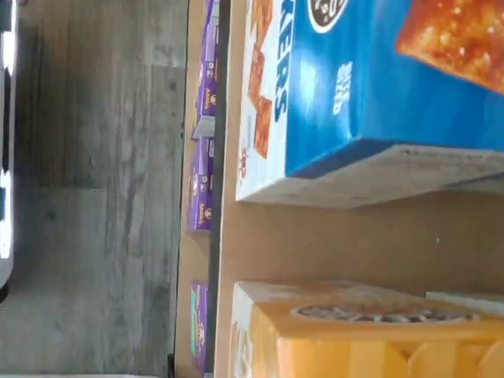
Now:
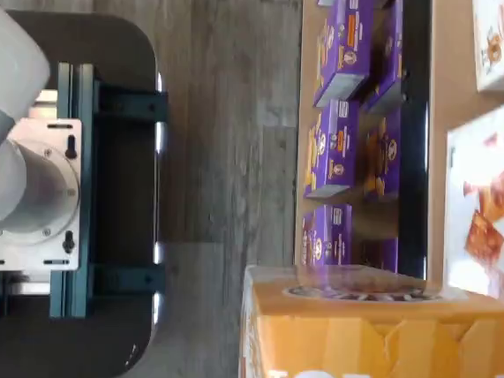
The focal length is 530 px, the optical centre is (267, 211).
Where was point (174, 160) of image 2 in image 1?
[50, 96]
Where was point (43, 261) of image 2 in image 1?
out of view
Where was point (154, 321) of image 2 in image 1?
[2, 256]
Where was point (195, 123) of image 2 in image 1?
[75, 59]
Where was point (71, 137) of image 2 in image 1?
out of view
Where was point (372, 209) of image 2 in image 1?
hidden
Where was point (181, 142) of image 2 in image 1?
[59, 79]
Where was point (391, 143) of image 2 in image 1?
hidden
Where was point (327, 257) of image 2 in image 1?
[201, 191]
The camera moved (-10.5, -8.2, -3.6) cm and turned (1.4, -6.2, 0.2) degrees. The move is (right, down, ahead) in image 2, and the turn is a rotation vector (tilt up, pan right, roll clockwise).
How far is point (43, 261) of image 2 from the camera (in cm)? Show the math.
Match in image 1: out of view, so can't triangulate
Depth by eye ≈ 65.6 cm
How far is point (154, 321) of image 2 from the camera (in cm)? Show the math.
Match in image 1: (2, 256)
Lens distortion: small
Corrected for the turn = (2, 256) rotated by (-1.4, 6.2, -0.2) degrees = (70, 267)
Parallax in x = 70 - 154 = -84 px
Pixels from centre = 70 - 267 = -197 px
Depth = (focal length · move right - pixels from centre · move ahead) / parallax = (530 · (-10.5) - (-197) · (-3.6)) / (-84) = (-5565 - 709.2) / (-84) = -6274.2 / (-84) = 74.7 cm
